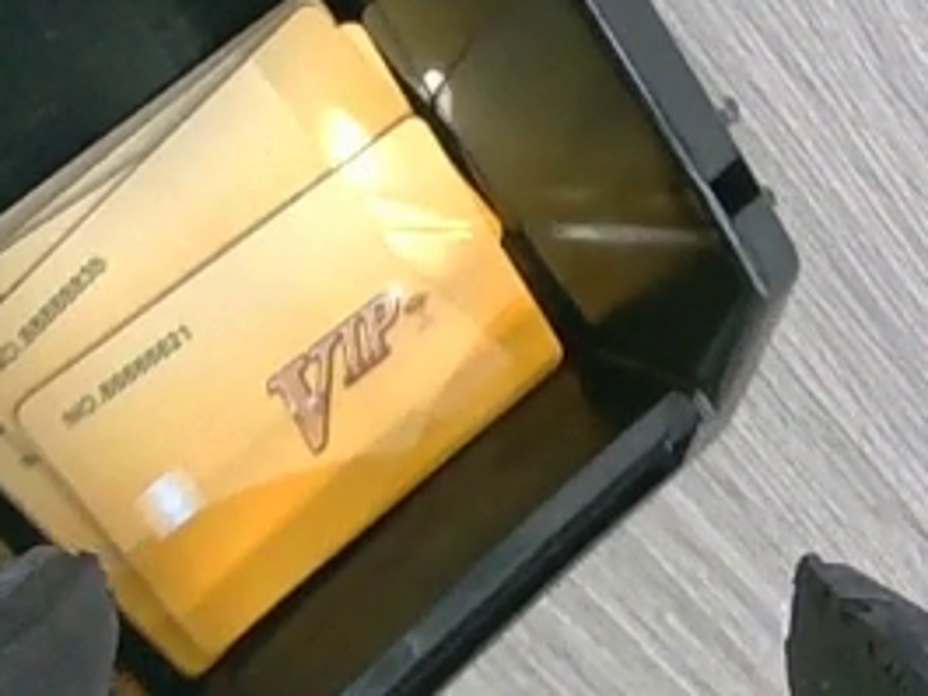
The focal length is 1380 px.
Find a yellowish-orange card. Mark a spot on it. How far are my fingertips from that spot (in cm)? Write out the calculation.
Where the fingertips would meet: pixel (444, 592), depth ≈ 14.9 cm
Yellowish-orange card: pixel (320, 365), depth ≈ 23.6 cm
Forward = object depth − fingertip depth = 23.6 − 14.9 = 8.7 cm
Right of the fingertips ≈ -2.3 cm
Down from the fingertips ≈ -2.8 cm
Total distance = √(forward² + right² + down²) = √(8.7² + (-2.3)² + (-2.8)²) = 9.4 cm
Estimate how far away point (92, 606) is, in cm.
14.2
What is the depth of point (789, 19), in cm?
29.2
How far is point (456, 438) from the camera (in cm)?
24.9
